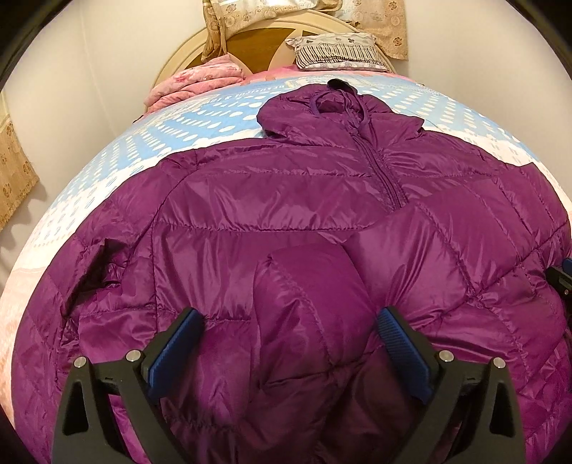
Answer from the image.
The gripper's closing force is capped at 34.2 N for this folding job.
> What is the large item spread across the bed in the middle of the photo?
It is a purple quilted puffer jacket.
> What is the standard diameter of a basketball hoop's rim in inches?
18 inches
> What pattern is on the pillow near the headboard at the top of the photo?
Thin dark stripes
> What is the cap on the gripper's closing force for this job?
34.2 N
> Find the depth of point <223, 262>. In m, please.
0.122 metres.
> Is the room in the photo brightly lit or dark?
Brightly lit
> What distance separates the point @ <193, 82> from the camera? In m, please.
0.850 metres.
